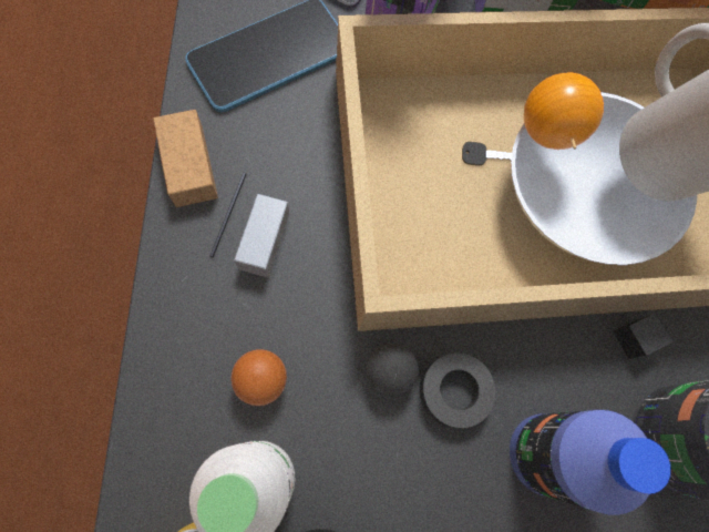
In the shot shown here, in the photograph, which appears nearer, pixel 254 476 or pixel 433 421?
pixel 254 476

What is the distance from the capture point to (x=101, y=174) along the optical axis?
95.8 centimetres

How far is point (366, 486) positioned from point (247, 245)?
215 mm

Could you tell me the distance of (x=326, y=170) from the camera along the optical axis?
496 millimetres

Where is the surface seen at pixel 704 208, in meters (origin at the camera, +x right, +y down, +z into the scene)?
(0.332, -0.054, 0.506)

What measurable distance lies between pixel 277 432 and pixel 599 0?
553mm

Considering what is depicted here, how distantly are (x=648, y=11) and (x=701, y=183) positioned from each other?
0.187 m

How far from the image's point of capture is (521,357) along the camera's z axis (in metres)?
0.456

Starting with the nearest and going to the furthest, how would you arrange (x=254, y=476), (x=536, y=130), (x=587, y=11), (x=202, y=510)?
(x=202, y=510)
(x=254, y=476)
(x=536, y=130)
(x=587, y=11)

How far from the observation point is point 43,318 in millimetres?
785

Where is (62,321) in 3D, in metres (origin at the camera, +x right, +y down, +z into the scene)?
(-0.461, 0.088, 0.842)

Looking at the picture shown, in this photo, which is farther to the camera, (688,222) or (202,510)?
(688,222)

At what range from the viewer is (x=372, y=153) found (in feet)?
1.644

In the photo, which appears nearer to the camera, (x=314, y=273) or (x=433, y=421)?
(x=433, y=421)

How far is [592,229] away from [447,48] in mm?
214

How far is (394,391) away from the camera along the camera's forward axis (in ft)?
1.350

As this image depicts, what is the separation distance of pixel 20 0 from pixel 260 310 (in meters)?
0.571

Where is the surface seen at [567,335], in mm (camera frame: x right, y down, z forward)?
(186, 60, 465)

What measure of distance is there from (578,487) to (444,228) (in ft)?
0.773

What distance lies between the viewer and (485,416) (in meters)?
0.422

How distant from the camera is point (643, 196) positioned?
19.30 inches

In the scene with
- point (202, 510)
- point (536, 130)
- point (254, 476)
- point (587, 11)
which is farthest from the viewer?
point (587, 11)

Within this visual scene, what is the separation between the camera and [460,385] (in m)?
0.446
